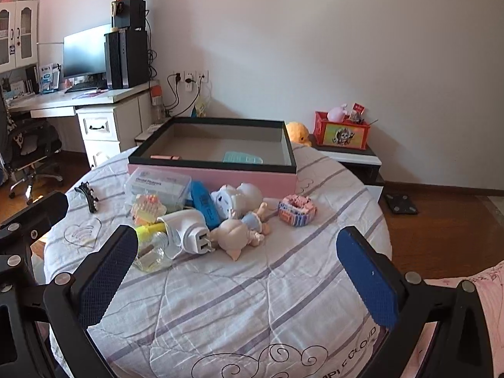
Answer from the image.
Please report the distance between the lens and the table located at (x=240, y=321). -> By my estimate, the table is 7.4 inches from the camera.
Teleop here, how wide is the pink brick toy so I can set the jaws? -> The physical width of the pink brick toy comes out to 2.1 inches.
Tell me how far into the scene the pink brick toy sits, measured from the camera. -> The camera's distance to the pink brick toy comes out to 12.4 inches.
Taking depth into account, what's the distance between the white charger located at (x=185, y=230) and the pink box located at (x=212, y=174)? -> The estimated distance from the pink box located at (x=212, y=174) to the white charger is 5.3 inches.
